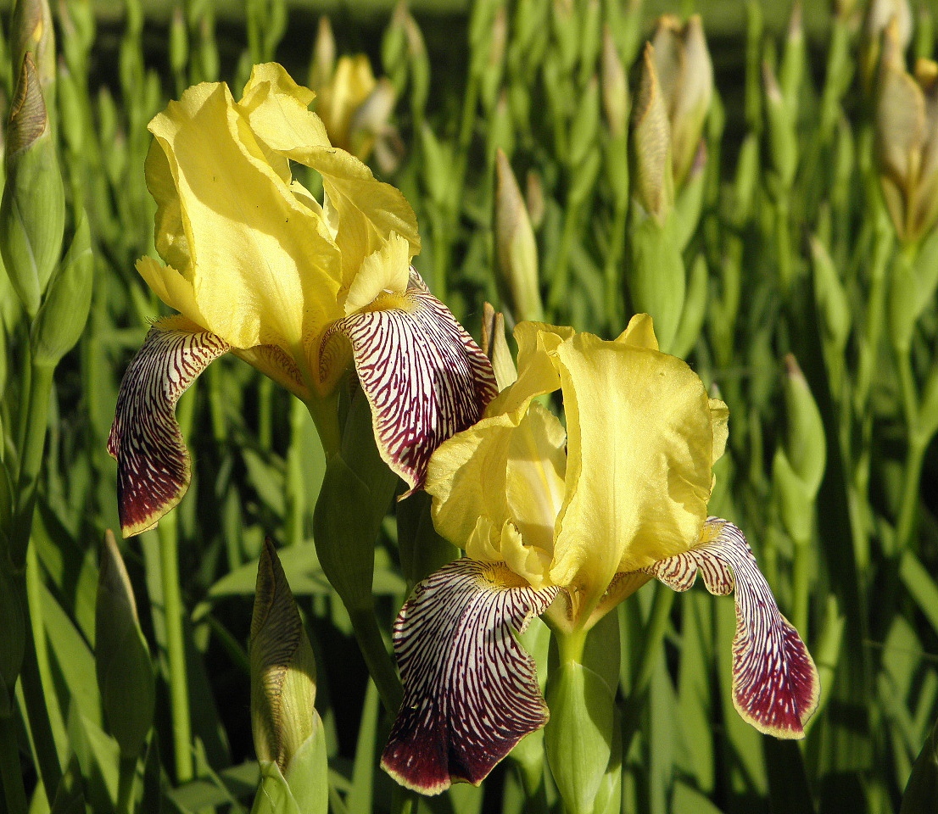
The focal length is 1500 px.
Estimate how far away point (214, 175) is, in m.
0.31
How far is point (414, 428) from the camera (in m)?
0.29
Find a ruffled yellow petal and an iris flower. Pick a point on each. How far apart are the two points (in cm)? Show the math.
Ruffled yellow petal: at (629, 461), depth ≈ 29.7 cm
Iris flower: at (573, 550), depth ≈ 29.7 cm
Offset across the image ≈ 2.1 cm
Depth offset = 29.7 - 29.7 = 0.0 cm
Straight-line distance = sqrt(offset across the image^2 + depth offset^2) = sqrt(2.1^2 + 0.0^2) = 2.1 cm
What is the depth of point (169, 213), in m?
0.33
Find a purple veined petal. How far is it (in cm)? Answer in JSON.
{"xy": [463, 676], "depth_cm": 28.2}
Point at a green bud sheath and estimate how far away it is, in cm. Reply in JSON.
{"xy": [121, 655], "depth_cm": 35.1}
